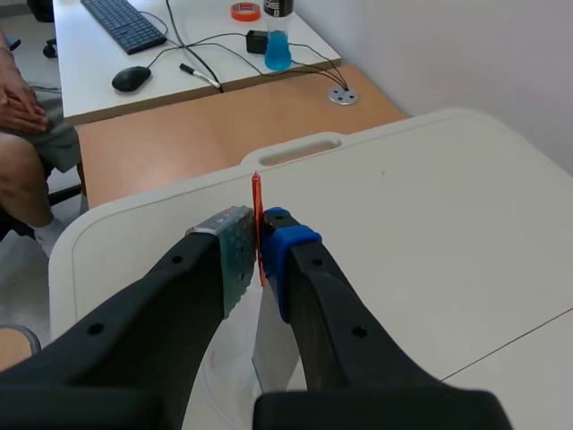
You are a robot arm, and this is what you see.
left or right: which way must the mouse shift to be centred horizontally in the frame? Right.
Would a 100mm gap between the fingers be wide enough for the mouse? Write 1 for yes and 0 for no. 1
In this wrist photo, which way must the keyboard located at (136, 35) be shifted sideways to sit at the horizontal centre? Right.
